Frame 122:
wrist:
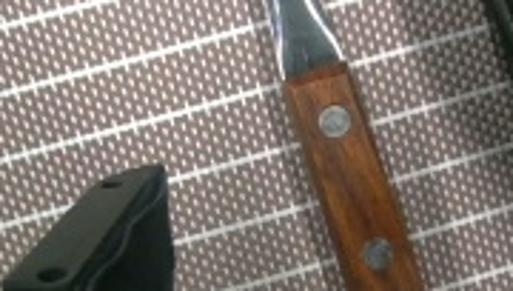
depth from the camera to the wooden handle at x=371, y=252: 12 cm
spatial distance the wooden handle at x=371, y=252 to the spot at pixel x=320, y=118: 3 cm
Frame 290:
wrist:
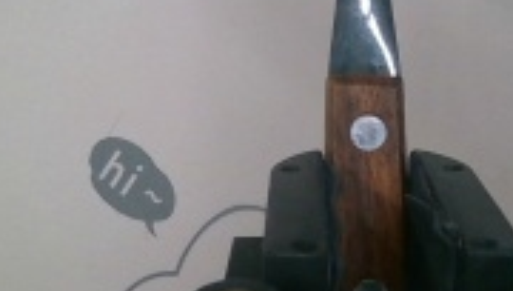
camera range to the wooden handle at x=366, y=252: 9 cm
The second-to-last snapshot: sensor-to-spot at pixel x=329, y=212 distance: 12 cm
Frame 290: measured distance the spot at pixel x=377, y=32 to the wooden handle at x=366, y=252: 3 cm
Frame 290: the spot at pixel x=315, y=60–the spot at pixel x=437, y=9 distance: 4 cm
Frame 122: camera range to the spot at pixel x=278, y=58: 13 cm
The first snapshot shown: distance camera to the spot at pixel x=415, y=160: 13 cm
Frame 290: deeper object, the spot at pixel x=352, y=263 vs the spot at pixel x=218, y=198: the spot at pixel x=218, y=198
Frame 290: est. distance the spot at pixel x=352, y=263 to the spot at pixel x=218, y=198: 10 cm
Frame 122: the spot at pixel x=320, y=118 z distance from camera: 12 cm
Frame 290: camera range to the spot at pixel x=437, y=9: 17 cm
